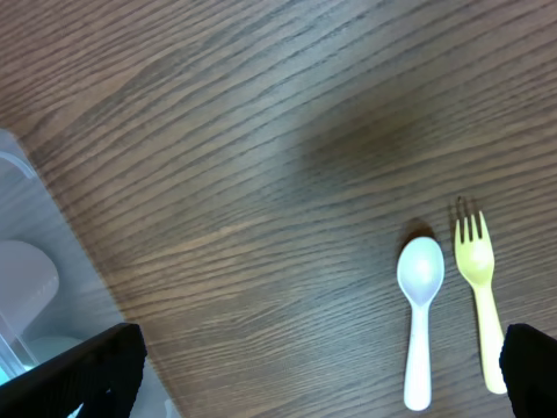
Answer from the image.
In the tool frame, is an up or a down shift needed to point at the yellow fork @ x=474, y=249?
down

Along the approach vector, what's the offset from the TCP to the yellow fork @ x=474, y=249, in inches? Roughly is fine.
6 inches

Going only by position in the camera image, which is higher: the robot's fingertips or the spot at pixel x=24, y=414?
the robot's fingertips

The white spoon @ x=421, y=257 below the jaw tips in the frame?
no

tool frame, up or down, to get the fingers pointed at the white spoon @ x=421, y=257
down

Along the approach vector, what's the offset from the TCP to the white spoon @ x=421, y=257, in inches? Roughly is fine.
6 inches

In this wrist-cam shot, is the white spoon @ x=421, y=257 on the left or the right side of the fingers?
right

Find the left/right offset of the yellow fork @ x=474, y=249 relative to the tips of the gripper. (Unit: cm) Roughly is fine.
right: 11 centimetres

